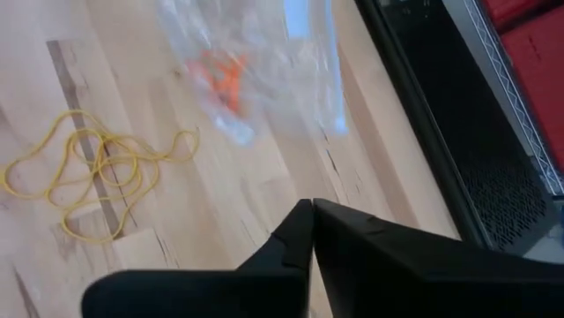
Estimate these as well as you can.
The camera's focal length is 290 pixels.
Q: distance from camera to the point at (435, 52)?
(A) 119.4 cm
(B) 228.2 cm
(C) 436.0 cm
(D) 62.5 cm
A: (D) 62.5 cm
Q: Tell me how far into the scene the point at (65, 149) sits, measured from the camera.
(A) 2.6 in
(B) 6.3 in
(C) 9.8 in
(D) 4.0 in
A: (C) 9.8 in
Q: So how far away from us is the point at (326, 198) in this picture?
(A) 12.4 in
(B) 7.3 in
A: (A) 12.4 in
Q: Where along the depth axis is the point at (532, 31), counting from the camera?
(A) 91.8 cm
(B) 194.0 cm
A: (A) 91.8 cm
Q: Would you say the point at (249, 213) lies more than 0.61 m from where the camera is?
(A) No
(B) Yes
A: (A) No
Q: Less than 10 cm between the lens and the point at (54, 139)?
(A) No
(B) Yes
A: (A) No
